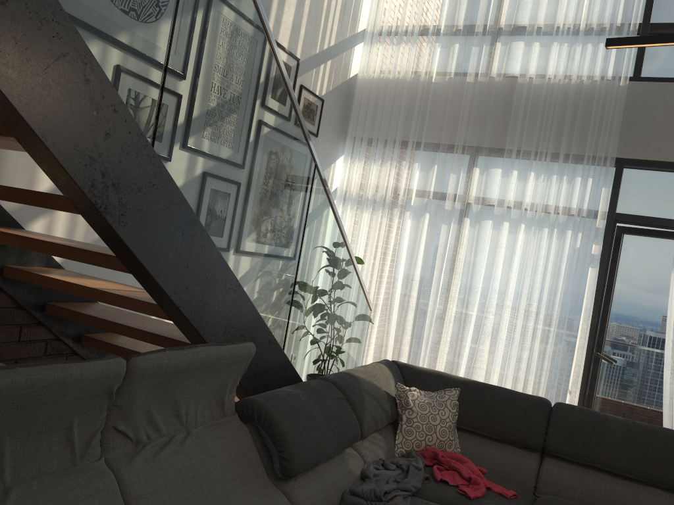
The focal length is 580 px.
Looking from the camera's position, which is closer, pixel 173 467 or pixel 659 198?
pixel 173 467

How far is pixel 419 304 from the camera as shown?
504 cm

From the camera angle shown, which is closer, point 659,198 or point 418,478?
point 418,478

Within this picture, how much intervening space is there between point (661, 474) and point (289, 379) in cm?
183

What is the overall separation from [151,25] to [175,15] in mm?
116

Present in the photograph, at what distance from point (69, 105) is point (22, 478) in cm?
91

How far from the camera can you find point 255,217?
2.37m

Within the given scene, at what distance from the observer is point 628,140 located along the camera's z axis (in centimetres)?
461

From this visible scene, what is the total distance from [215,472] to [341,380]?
1.03 m

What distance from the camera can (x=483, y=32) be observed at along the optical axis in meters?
5.11

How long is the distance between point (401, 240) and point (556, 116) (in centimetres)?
164

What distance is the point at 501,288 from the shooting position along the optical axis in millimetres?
4747

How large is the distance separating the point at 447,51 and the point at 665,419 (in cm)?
334

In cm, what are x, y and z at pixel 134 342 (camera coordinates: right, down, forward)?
(-109, 49, 313)

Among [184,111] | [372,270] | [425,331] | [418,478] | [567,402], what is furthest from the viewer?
[372,270]

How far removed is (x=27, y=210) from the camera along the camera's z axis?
273 cm

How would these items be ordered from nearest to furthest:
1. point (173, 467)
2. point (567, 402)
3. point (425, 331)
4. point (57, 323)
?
point (173, 467)
point (57, 323)
point (567, 402)
point (425, 331)

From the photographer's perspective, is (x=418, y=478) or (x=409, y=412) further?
(x=409, y=412)

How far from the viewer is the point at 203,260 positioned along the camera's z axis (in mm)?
2039

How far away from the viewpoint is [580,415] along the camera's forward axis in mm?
3073

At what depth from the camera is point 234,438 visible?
2053 mm

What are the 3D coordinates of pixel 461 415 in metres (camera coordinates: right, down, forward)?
(0.68, 0.89, 3.20)

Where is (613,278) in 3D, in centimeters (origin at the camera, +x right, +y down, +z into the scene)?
(228, 21, 483)
